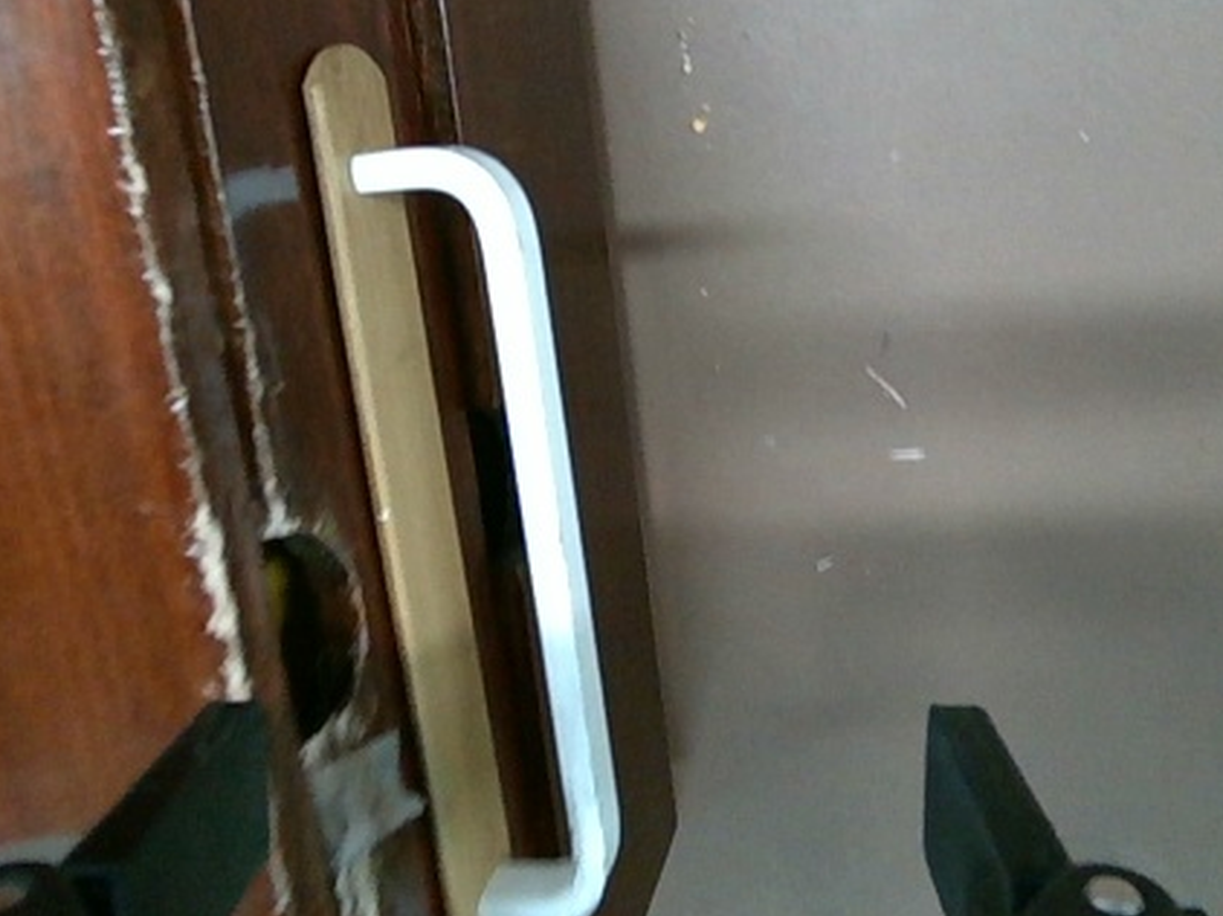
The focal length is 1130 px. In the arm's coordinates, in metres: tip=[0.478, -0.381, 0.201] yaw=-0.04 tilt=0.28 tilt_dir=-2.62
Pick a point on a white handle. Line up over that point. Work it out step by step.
White handle: pixel (534, 897)
Spot straight below the gripper: (788, 354)
Error right in the image ≈ -0.031 m
Error up in the image ≈ -0.076 m
Image right, in the arm's axes = (cos(yaw), sin(yaw)) = (cos(-0.04), sin(-0.04)) = (0.999, -0.040)
Image up, in the arm's axes = (-sin(yaw), cos(yaw)) = (0.040, 0.999)
Move = error right × image right + error up × image up = -0.031 × (0.999, -0.040) + (-0.076) × (0.040, 0.999) = (-0.034, -0.075) m
Goal = tip + move = (0.478, -0.381) + (-0.034, -0.075) = (0.444, -0.456) m
Distance to move = √((-0.034)² + (-0.075)²) = 0.082 m
Lined up before moving (within 0.02 m)? 0.082 ≥ 0.02, so no
